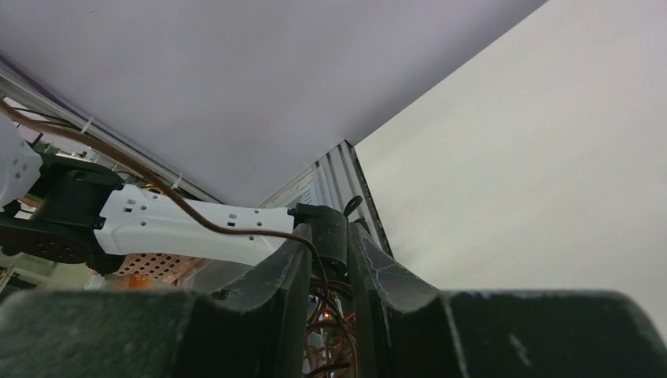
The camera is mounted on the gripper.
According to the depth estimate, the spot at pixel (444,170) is 485 mm from the camera.
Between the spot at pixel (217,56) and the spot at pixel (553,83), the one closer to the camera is the spot at pixel (553,83).
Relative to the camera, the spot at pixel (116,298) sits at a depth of 34 mm.
